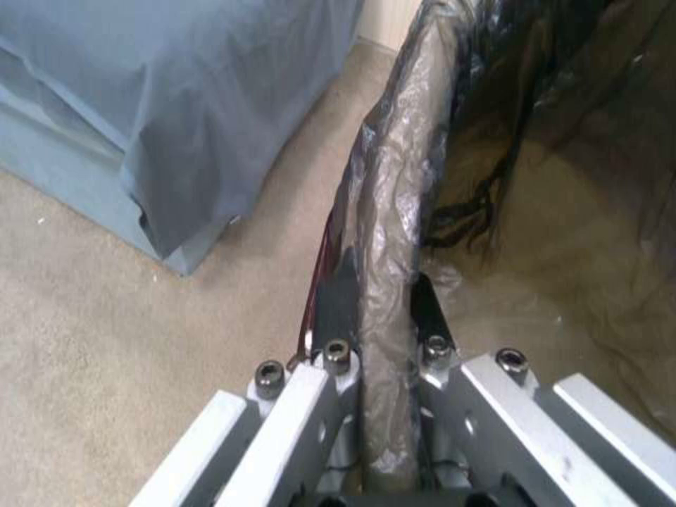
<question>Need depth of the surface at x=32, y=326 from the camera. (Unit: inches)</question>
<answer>Looks like 18.6in.</answer>
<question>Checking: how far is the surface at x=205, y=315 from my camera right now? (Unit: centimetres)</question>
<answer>The surface at x=205, y=315 sits about 53.2cm away.</answer>
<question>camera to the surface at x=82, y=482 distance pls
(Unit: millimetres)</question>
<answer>406mm from the camera.</answer>
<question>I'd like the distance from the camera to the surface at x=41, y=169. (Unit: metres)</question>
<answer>I'd say 0.519m.</answer>
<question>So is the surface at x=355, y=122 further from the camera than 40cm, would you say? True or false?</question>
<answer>true</answer>
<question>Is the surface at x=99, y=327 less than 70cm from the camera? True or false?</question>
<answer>true</answer>
